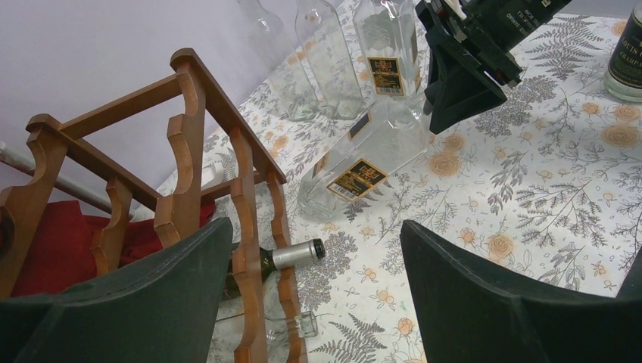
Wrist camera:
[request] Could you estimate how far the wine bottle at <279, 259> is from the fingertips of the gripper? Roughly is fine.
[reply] Around 305 millimeters, I'd say.
